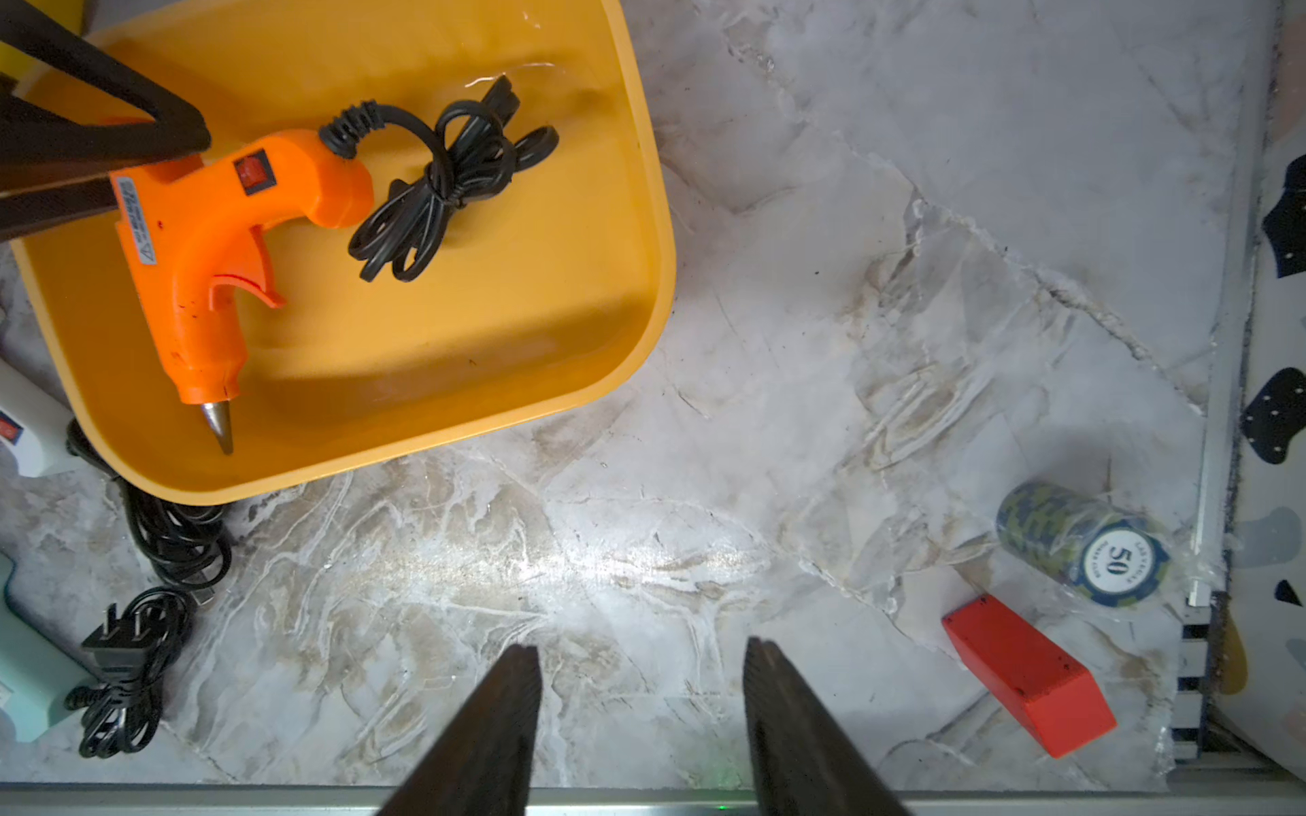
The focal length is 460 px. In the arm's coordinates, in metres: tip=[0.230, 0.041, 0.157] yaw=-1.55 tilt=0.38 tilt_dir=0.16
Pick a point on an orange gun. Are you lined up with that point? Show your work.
Orange gun: pixel (197, 213)
Spot straight below the gripper: (662, 483)
Error right in the picture ≈ -0.177 m
Error up in the picture ≈ 0.111 m
Picture right, in the arm's axes = (cos(yaw), sin(yaw)) = (cos(-1.55), sin(-1.55)) = (0.021, -1.000)
Picture up, in the arm's axes = (-sin(yaw), cos(yaw)) = (1.000, 0.021)
Move = error right × picture right + error up × picture up = -0.177 × (0.021, -1.000) + 0.111 × (1.000, 0.021) = (0.107, 0.179) m
Goal = tip + move = (0.230, 0.041) + (0.107, 0.179) = (0.337, 0.220) m
Distance to move = √(0.107² + 0.179²) = 0.209 m
Lined up (within 0.02 m)? 0.209 ≥ 0.02, so no
